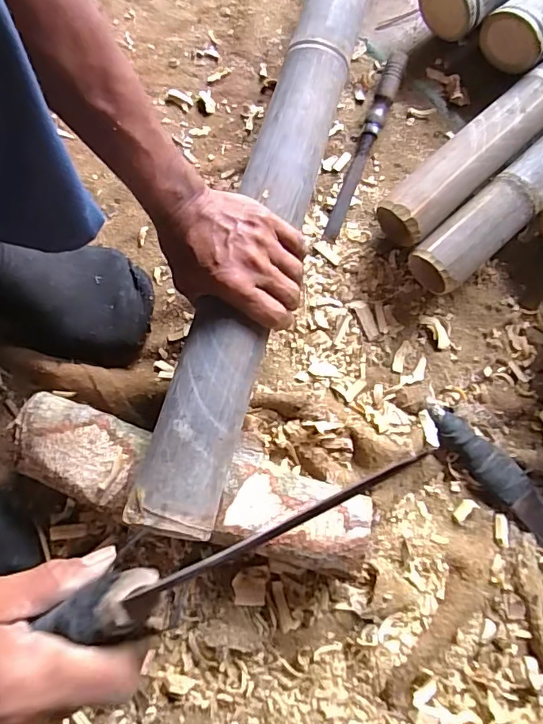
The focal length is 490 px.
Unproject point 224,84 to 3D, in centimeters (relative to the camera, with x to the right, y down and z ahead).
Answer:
(-5.7, -33.6, 53.0)

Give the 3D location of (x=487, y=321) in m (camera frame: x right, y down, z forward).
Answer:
(0.235, -0.050, 0.526)

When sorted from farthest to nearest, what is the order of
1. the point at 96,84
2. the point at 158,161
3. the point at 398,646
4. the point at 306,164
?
1. the point at 398,646
2. the point at 306,164
3. the point at 158,161
4. the point at 96,84

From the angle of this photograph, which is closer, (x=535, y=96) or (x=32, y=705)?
(x=32, y=705)

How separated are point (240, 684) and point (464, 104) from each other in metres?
0.65

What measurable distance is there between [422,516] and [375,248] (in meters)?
0.28

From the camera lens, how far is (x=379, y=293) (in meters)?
0.53

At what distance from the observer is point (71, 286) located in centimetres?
48.1

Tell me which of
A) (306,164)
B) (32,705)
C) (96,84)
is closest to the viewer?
(32,705)

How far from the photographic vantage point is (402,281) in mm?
526

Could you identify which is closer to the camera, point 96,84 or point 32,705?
point 32,705

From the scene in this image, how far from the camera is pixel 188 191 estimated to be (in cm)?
39.3

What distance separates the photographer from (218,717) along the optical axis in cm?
49.9

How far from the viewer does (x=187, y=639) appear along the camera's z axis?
0.50m

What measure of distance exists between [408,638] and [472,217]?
15.76 inches

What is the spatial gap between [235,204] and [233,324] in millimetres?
106

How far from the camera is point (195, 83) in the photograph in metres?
0.53

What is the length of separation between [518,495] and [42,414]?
1.501 ft

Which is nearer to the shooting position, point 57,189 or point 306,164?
point 57,189

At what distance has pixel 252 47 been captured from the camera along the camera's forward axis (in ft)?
1.72

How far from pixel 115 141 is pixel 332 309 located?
27.9 cm

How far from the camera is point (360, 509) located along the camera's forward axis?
44.7 centimetres

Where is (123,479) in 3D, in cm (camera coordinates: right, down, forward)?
(-12.9, 9.5, 45.1)
